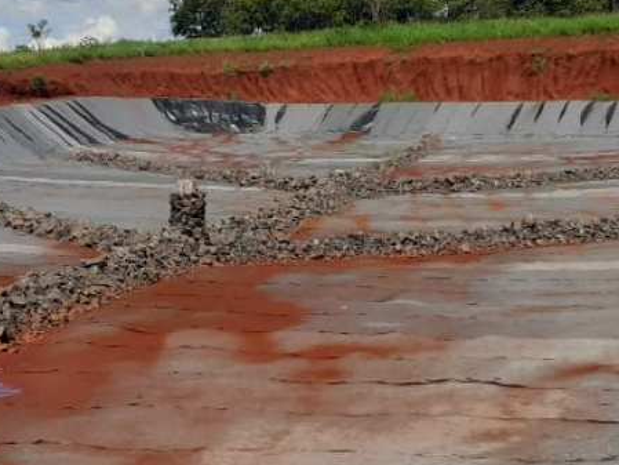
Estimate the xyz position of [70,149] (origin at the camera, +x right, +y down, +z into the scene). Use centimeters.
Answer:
(-755, -265, 3155)

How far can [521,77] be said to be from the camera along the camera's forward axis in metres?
40.5

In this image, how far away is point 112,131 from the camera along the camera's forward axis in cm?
3560

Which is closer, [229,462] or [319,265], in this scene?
[229,462]

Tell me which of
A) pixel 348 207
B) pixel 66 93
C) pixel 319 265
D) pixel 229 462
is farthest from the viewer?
pixel 66 93

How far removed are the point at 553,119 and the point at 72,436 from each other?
29.4m

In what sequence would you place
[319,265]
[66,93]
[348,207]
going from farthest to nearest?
[66,93] > [348,207] > [319,265]

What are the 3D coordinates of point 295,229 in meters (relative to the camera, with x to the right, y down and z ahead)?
(-0.22, -0.05, 16.39)

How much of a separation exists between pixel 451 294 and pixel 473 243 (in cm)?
305

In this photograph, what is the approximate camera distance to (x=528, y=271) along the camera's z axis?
1225 centimetres

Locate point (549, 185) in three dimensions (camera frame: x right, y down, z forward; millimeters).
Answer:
(5158, -1008, 20670)

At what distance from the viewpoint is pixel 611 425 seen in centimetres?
698

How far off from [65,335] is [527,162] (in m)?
17.5

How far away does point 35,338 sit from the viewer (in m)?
10.2

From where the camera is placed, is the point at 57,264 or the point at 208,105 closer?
the point at 57,264

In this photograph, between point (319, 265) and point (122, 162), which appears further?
point (122, 162)

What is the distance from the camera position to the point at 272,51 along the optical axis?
158ft

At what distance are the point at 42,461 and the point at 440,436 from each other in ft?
9.35

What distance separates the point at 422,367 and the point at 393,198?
37.4 ft

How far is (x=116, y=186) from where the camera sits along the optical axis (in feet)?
73.8

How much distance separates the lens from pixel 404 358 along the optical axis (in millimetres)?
8935

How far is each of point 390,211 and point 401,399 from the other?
10190 mm

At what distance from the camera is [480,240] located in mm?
14234
